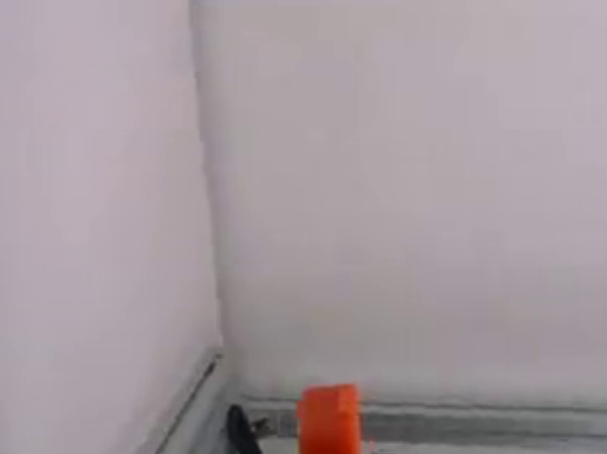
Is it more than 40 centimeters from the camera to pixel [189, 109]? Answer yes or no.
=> yes
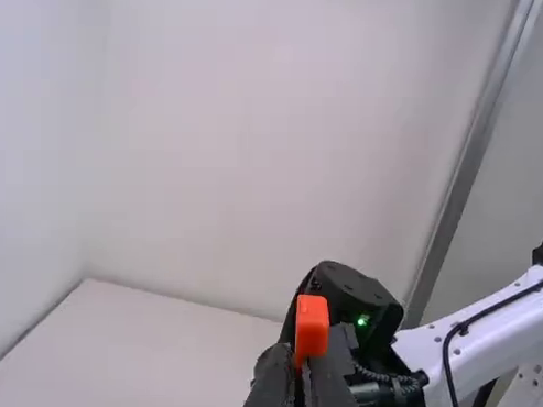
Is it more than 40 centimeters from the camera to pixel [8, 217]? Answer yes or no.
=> yes
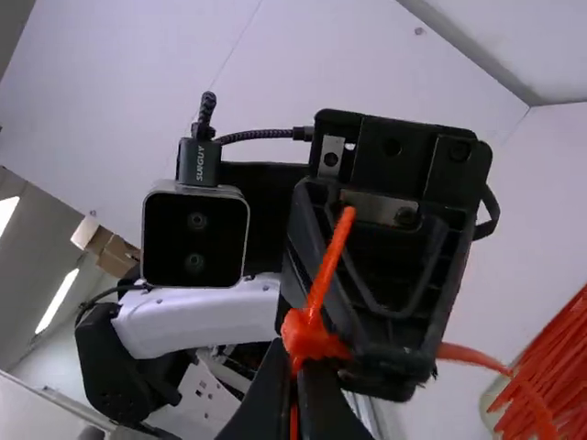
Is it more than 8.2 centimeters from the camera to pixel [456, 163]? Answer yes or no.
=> yes
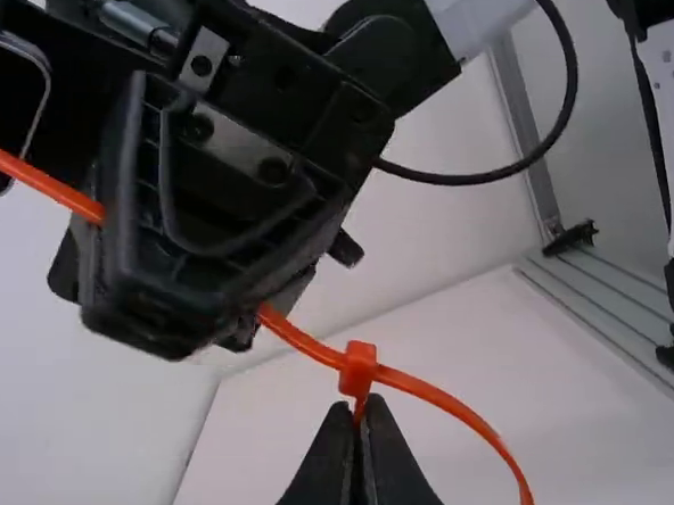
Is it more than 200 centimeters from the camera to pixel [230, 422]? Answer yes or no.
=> no
